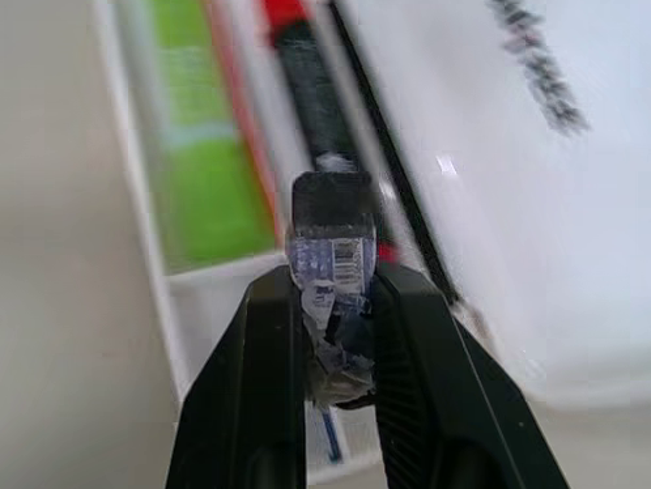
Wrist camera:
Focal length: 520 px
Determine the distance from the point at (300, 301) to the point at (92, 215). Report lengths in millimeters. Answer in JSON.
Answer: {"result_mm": 101}
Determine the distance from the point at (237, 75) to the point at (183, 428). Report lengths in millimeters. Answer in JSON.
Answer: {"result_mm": 127}
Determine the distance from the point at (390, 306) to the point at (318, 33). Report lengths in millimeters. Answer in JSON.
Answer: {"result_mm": 123}
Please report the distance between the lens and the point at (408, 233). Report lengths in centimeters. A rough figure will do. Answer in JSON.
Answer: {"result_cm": 15}
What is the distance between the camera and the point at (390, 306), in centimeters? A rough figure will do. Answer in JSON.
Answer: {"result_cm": 8}
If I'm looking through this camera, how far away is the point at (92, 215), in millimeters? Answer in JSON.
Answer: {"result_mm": 154}
